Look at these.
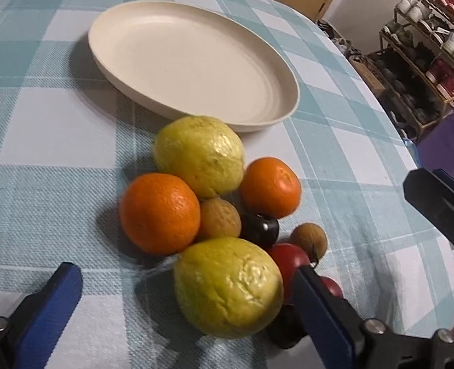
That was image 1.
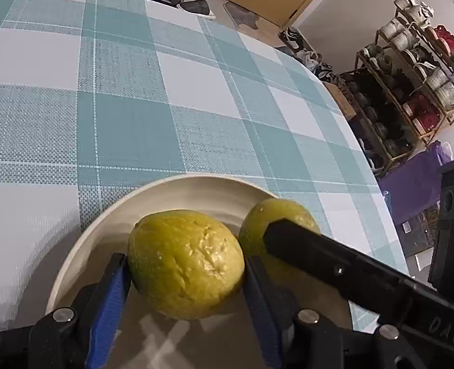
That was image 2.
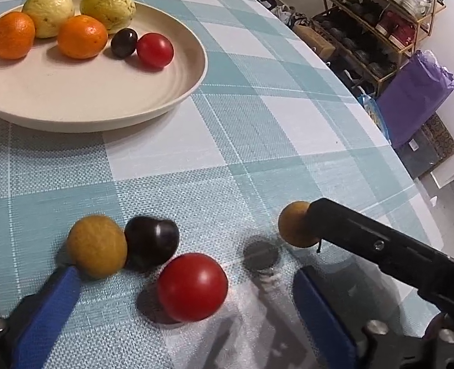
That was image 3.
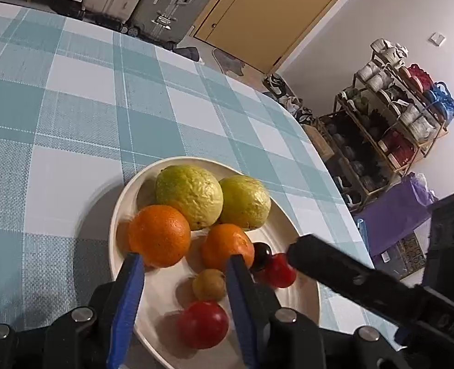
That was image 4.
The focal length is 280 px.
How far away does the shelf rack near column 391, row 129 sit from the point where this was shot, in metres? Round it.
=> 1.50 m
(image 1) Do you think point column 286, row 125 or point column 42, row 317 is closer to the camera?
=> point column 42, row 317
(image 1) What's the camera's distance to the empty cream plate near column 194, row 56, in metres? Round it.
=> 0.26 m
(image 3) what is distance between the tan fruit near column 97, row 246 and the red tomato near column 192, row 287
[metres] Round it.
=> 0.04 m
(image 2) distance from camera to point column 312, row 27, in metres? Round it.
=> 2.17 m
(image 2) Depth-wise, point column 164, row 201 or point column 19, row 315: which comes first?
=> point column 19, row 315
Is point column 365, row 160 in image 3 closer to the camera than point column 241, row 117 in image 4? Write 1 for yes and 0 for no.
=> 1
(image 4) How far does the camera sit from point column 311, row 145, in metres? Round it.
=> 0.58 m
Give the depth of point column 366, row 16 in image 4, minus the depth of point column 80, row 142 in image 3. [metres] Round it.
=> 1.78 m
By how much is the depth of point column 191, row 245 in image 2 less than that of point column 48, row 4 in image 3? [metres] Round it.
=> 0.06 m
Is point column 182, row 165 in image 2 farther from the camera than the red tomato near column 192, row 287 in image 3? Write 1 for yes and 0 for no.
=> 1
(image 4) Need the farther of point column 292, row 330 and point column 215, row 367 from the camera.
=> point column 215, row 367
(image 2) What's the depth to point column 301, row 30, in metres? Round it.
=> 2.27 m
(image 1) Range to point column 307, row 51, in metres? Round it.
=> 0.41 m
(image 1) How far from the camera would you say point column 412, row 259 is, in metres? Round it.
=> 0.25 m
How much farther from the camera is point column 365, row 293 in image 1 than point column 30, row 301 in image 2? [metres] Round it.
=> 0.10 m
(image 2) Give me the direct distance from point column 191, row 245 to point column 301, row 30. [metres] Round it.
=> 2.70 m
